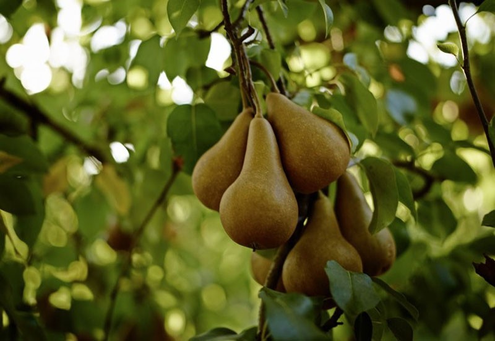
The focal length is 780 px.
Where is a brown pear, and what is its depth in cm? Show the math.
Position in the image: (259, 194)
Opposite edges: (258, 247), (262, 117)
Size in pixels = √((262 - 258)² + (247 - 117)²) = 130 px
Real size ≈ 10.6 cm
Distance = focal length × real size / size in pixels = 780 × 10.6 / 130 = 63.6 cm
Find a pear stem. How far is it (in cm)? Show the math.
Position in the image: (267, 75)
Opposite edges: (254, 60), (279, 92)
Size in pixels = √((279 - 254)² + (92 - 60)²) = 41 px
Real size ≈ 3.9 cm
Distance = focal length × real size / size in pixels = 780 × 3.9 / 41 = 74.2 cm
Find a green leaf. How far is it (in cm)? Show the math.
Position in the image: (381, 191)
Opposite edges: (377, 157), (384, 227)
Size in pixels = √((384 - 377)² + (227 - 157)²) = 70 px
Real size ≈ 6.5 cm
Distance = focal length × real size / size in pixels = 780 × 6.5 / 70 = 72.4 cm
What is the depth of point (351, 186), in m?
0.752
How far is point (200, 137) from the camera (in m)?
0.799
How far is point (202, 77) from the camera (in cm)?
89.2
